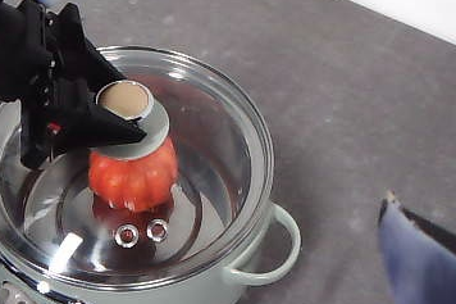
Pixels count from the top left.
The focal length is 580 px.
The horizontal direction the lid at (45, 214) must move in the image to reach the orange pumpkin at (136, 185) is right.
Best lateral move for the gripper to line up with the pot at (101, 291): left.
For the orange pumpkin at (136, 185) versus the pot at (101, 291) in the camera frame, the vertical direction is up.
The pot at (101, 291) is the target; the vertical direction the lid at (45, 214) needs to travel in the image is down.
